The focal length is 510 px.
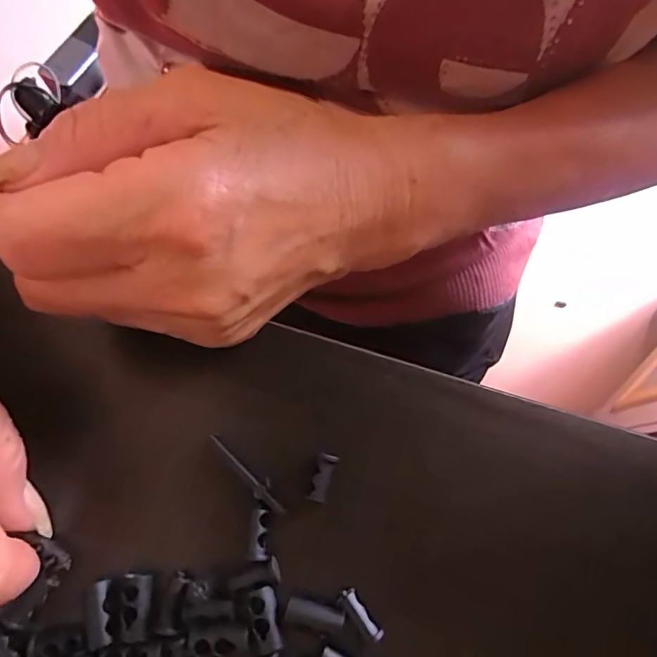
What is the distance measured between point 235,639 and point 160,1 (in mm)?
273

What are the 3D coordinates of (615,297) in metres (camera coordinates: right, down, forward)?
(0.678, -0.072, 1.213)

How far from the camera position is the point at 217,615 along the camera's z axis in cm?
15.8

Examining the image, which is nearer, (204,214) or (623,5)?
(204,214)

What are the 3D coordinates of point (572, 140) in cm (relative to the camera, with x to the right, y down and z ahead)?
(9.9, -7.6, 20.9)

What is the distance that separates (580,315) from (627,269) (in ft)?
0.49

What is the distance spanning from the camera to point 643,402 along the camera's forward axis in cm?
70.1

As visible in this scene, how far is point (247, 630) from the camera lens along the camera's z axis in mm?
154

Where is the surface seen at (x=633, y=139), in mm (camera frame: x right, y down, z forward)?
(130, -81, 219)

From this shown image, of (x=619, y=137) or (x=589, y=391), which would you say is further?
(x=589, y=391)

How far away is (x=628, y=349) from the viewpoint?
1.12m

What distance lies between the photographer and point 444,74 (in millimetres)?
232

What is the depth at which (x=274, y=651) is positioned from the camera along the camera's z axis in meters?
0.15

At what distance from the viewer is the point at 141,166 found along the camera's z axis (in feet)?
0.41

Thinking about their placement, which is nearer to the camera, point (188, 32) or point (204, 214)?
point (204, 214)

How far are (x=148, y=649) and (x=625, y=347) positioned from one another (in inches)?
47.72

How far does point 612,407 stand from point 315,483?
2.479 feet

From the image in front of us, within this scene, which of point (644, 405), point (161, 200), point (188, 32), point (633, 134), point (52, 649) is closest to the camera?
point (161, 200)

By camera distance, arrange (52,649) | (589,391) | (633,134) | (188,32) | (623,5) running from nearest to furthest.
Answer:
(52,649), (623,5), (633,134), (188,32), (589,391)

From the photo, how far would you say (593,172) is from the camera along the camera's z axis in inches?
8.77

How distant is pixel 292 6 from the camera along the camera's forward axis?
210mm

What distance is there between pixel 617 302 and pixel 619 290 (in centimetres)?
3.0

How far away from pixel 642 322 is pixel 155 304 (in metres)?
1.23
